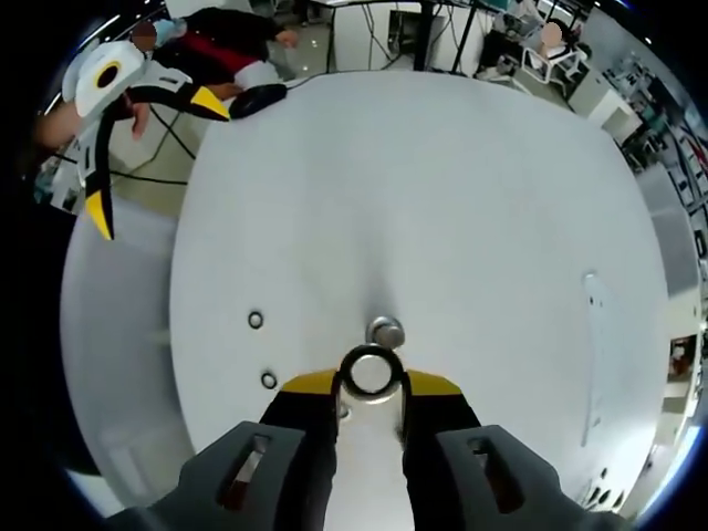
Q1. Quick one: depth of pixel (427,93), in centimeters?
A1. 30.7

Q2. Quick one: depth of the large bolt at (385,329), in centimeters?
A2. 15.4

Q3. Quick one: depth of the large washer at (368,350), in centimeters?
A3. 12.6

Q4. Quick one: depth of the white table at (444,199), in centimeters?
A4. 25.2

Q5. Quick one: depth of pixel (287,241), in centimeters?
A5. 24.1

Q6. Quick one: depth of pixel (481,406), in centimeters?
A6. 19.5

